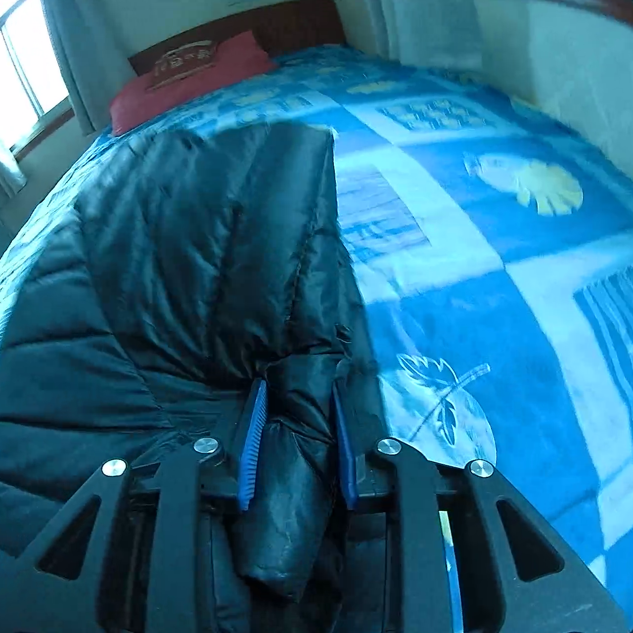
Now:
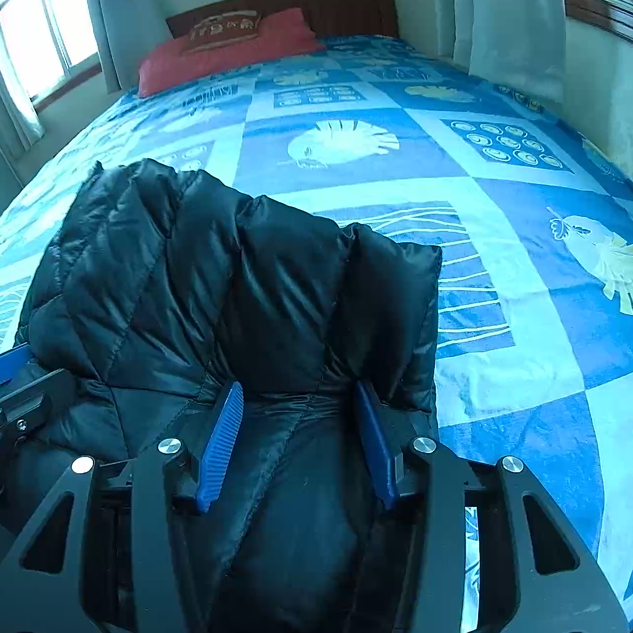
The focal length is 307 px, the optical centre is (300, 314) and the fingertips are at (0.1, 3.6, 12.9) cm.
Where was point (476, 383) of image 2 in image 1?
[400, 270]
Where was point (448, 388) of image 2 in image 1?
[375, 278]
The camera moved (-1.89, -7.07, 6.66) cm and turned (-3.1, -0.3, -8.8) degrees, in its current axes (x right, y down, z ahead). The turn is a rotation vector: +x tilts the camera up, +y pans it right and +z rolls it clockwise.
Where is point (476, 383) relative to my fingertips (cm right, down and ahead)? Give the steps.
In image 1: (400, 270)
Lens distortion: too large to triangulate
Depth ~ 15.1 cm
Right of the camera ~ 10.0 cm
Down from the camera ~ 3.9 cm
From the fingertips = (right, down, depth) - fingertips = (10.0, 3.9, 15.1) - (0.1, 3.6, 12.9) = (9.9, 0.3, 2.2) cm
Between the fingers? no
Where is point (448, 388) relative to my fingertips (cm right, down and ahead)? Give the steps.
In image 1: (375, 278)
Lens distortion: too large to triangulate
Depth ~ 15.3 cm
Right of the camera ~ 8.2 cm
Down from the camera ~ 4.1 cm
From the fingertips = (right, down, depth) - fingertips = (8.2, 4.1, 15.3) - (0.1, 3.6, 12.9) = (8.1, 0.5, 2.4) cm
Between the fingers? no
